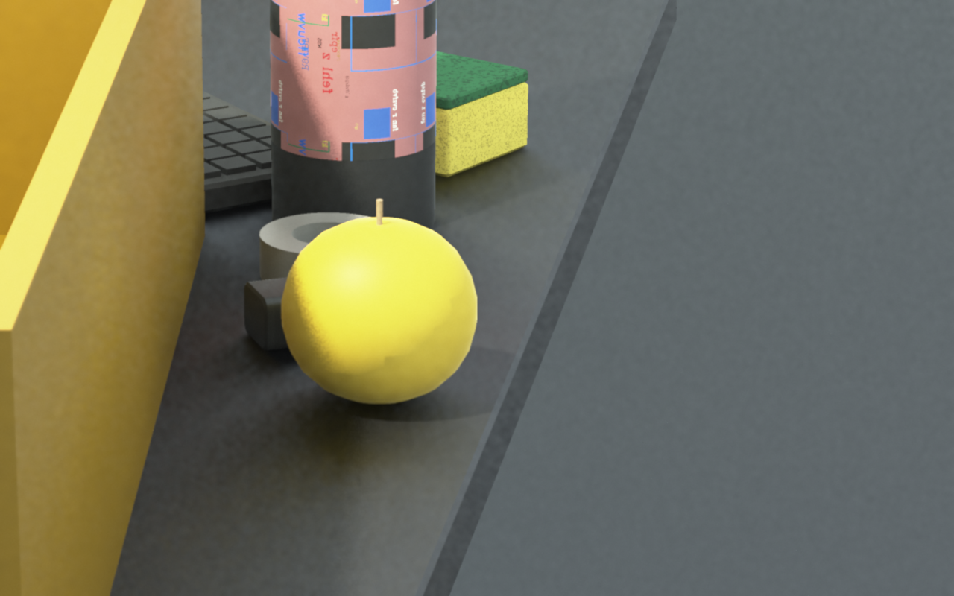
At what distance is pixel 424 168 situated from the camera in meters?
1.512

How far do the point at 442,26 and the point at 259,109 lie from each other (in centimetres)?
19.9

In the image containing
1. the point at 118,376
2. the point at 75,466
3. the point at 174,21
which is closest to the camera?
the point at 75,466

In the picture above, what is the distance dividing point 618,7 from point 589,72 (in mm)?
145

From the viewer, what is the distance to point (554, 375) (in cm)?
380.1

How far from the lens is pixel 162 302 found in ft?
4.311

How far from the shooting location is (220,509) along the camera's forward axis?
121.1cm

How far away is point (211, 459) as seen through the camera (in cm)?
125.7

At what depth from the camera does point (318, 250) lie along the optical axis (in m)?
1.293

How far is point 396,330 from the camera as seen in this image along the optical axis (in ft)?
4.183

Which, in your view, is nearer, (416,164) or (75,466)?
(75,466)

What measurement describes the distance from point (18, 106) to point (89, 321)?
1.407 ft

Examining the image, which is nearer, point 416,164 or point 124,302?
point 124,302

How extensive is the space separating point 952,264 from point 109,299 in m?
3.150

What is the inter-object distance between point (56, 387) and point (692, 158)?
3666mm

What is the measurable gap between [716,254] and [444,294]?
2.955m

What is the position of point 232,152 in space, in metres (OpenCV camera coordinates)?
(-0.117, -0.070, 1.581)

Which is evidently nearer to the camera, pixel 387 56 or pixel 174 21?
pixel 174 21

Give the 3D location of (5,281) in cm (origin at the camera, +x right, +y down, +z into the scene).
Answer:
(-13.3, -0.5, 93.0)

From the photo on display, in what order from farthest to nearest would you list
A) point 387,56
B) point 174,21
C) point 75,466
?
point 387,56 → point 174,21 → point 75,466

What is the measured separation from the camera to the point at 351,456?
1.262m

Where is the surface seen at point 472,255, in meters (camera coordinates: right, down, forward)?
(-0.002, -0.019, 1.492)

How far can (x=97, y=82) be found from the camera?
112.8 centimetres
